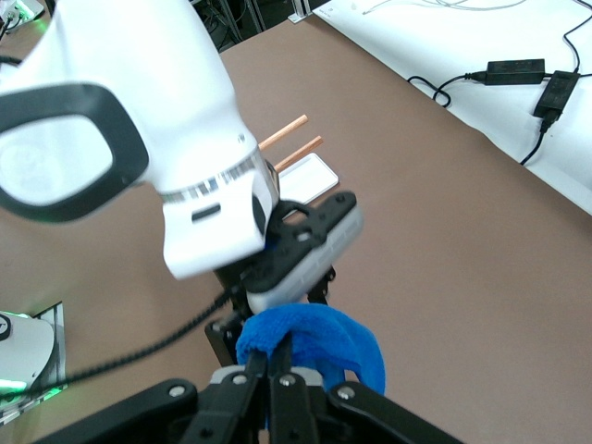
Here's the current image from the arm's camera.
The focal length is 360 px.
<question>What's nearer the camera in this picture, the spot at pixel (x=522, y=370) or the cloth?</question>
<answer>cloth</answer>
